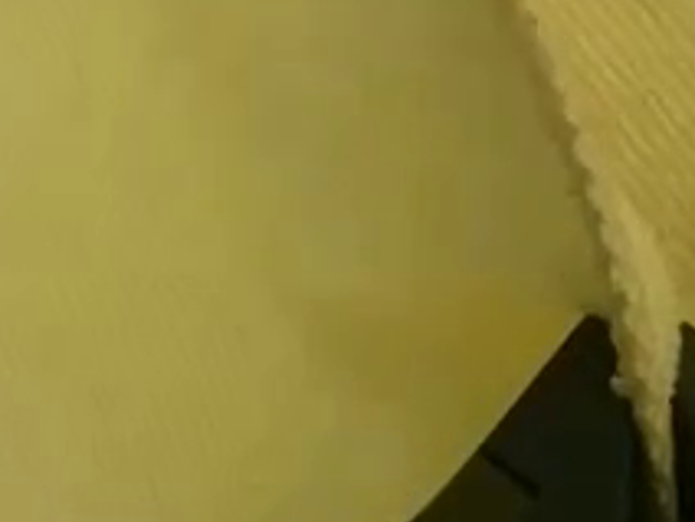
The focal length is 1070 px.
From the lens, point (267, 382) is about 154 millimeters away.
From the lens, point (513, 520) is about 65 millimeters away.
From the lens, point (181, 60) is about 160 millimeters away.
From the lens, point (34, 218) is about 172 millimeters away.
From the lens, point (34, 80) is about 171 millimeters away.
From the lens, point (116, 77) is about 165 millimeters away.
